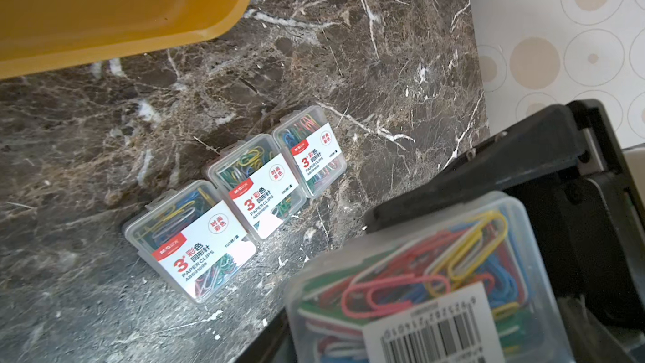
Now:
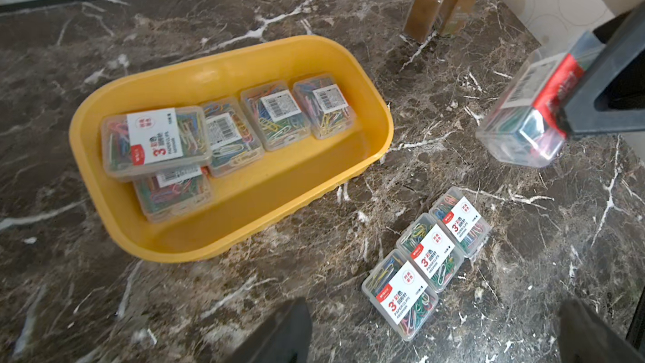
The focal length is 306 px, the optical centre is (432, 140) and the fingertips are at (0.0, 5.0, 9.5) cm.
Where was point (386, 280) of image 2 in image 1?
[177, 226]
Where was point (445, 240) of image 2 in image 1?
[288, 177]
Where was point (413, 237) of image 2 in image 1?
[240, 166]
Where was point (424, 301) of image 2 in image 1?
[234, 255]
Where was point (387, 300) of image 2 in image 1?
[173, 257]
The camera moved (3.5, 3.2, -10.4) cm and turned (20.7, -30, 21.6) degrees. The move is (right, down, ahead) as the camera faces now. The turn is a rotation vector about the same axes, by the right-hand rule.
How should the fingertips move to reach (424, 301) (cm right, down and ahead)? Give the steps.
Same point in image 1: (234, 255)
Lens distortion: small
Without the rotation = (234, 255) rotated by (-20.7, 30, -21.6) degrees = (472, 422)
Disparity in y = 422 - 301 = 121 px
Pixels from centre = 422 - 140 = 282 px
Depth = (focal length · move down - pixels from centre · move ahead) / disparity = (306 · 3.2 - 282 · (-10.4)) / 121 = (979.2 - (-2932.8)) / 121 = 3912 / 121 = 32.3 cm
Right of the camera ≈ -0.8 cm
Down from the camera ≈ 15.9 cm
Offset = (right, down, depth) - fingertips = (-0.8, 15.9, 32.3) - (0.0, 5.0, 9.5) = (-0.8, 10.9, 22.8) cm
Between the fingers? no
